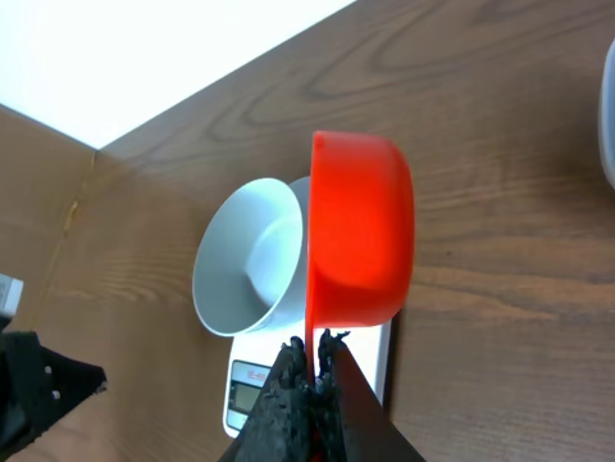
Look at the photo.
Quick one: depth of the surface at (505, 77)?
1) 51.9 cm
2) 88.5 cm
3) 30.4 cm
3
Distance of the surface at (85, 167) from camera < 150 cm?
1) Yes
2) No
1
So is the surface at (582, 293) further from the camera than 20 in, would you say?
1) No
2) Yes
1
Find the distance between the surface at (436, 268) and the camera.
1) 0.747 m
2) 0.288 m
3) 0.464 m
2
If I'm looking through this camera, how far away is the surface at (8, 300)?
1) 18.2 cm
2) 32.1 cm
2
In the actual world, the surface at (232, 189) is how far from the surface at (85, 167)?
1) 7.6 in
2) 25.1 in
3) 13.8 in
2
